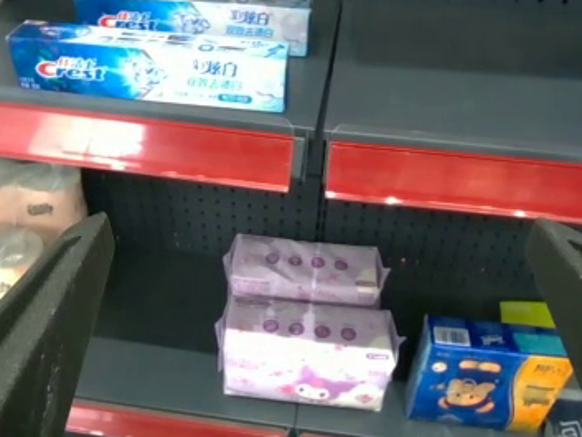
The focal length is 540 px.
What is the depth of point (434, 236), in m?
0.76
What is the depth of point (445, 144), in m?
0.36
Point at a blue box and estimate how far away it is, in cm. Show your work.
Position in the image: (480, 371)
Opposite edges: (413, 366), (566, 383)
Size in pixels = sqrt((566 - 413)**2 + (383 - 366)**2) = 154 px
True size ~ 16.7 cm
Distance from the camera = focal length * true size / size in pixels = 540 * 16.7 / 154 = 58.6 cm
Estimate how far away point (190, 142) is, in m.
0.38
